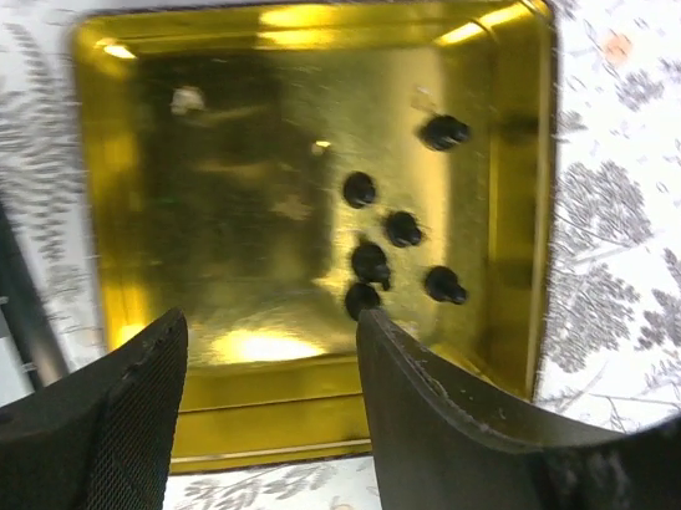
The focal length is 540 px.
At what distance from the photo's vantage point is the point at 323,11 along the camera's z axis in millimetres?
188

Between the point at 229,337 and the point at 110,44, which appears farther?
the point at 229,337

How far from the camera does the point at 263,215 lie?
0.777 feet

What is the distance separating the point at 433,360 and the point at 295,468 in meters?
0.192

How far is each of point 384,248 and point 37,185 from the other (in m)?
0.155

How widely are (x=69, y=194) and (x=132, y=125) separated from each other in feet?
0.138

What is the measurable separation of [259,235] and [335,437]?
9.3 centimetres

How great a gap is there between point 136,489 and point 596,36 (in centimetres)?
26.2

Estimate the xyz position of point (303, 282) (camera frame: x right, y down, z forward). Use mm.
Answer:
(-18, 13, 248)

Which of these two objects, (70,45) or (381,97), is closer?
(70,45)

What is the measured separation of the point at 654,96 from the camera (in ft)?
0.876

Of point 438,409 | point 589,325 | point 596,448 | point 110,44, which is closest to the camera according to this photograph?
point 596,448

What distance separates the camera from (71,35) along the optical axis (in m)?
0.162

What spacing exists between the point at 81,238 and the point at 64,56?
0.077 meters

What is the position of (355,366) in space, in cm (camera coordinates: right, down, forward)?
(0.6, 5.4, 26.3)

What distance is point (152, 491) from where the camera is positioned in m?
0.104

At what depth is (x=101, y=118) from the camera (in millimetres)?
191

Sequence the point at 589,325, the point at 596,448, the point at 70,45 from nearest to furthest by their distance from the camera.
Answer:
the point at 596,448 < the point at 70,45 < the point at 589,325

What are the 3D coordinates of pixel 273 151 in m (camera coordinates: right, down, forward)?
(-0.030, -0.045, 0.232)

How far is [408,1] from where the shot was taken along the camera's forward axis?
0.609 ft

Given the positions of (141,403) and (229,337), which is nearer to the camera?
(141,403)

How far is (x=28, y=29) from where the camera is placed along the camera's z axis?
20.5cm

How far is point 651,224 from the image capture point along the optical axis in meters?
0.282
